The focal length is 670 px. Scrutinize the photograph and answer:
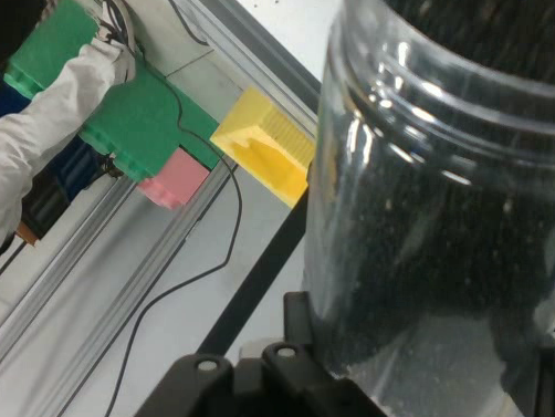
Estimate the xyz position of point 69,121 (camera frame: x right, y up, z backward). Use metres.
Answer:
(-0.538, 0.226, -1.744)

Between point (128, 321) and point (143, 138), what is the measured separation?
1.728 feet

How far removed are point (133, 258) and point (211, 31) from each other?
5.319 feet

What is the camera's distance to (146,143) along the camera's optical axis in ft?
6.34

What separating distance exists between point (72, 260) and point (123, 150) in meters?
0.80

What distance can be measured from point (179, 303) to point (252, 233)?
0.892 feet

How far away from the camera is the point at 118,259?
2268 millimetres

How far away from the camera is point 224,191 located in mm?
2018

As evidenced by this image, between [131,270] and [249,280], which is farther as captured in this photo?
[131,270]

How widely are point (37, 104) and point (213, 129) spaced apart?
1.732ft

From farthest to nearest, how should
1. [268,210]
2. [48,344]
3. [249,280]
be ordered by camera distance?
[48,344], [268,210], [249,280]

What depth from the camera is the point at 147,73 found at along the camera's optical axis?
1.94 meters

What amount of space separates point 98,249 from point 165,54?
0.91m

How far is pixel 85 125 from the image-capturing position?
73.45 inches

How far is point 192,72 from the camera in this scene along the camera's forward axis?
1.86 meters

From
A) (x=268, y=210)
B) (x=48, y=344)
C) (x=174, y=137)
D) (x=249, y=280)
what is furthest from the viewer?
(x=48, y=344)

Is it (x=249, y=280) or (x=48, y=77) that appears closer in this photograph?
(x=249, y=280)

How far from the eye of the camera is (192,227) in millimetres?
2013

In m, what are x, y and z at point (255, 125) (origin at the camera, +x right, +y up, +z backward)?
(-0.023, 0.088, -0.707)

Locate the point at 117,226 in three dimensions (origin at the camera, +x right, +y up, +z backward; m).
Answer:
(-0.590, -0.065, -2.488)

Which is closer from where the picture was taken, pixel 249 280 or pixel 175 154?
pixel 249 280

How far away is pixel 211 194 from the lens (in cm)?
203.3

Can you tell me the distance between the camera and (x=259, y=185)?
188.1 cm
